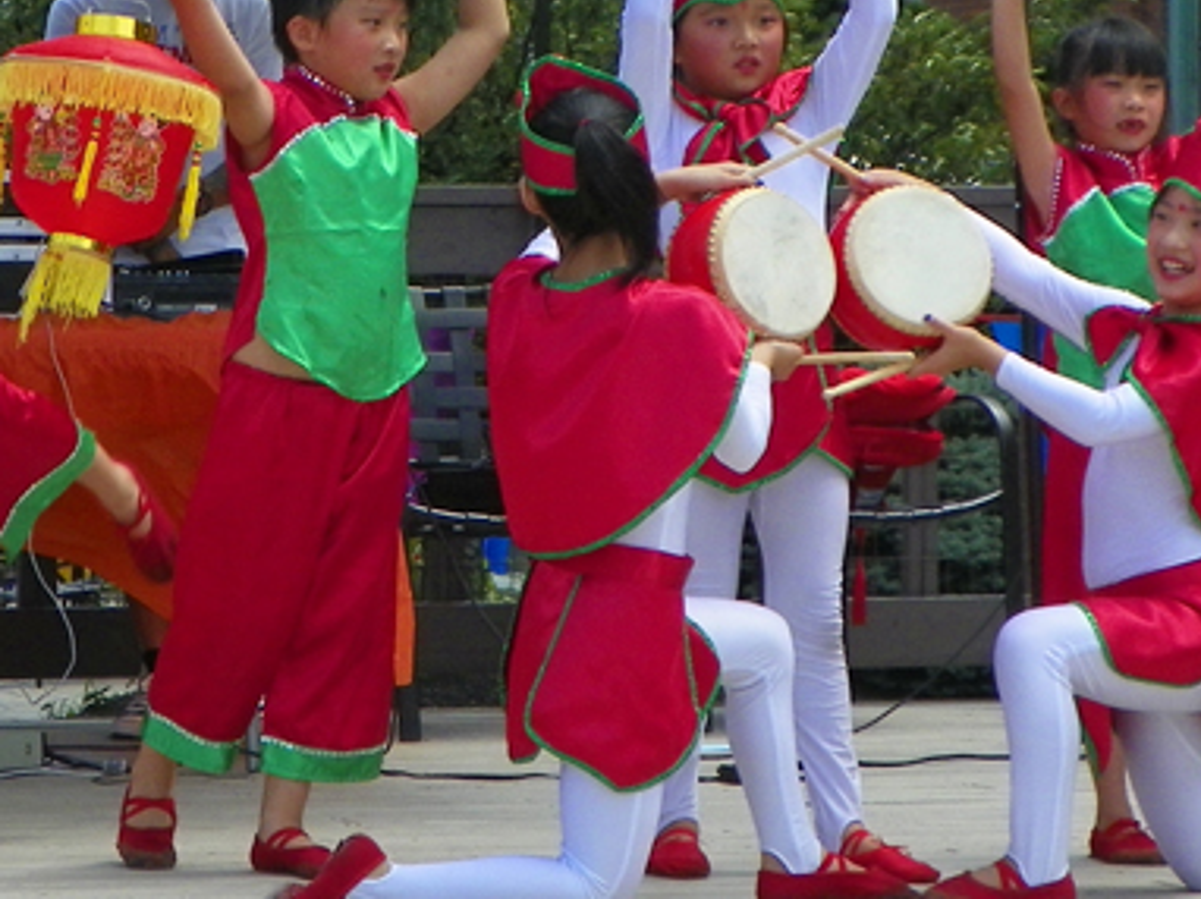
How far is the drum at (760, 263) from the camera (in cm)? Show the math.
Edge pixels: (683, 215), (830, 305)
Physical size ≈ 25.2 cm
Size in pixels = √((830 - 683)² + (305 - 215)²) = 172 px
Focal length ≈ 5220 px
Distance = focal length × physical size / size in pixels = 5220 × 25.2 / 172 = 764.8 cm
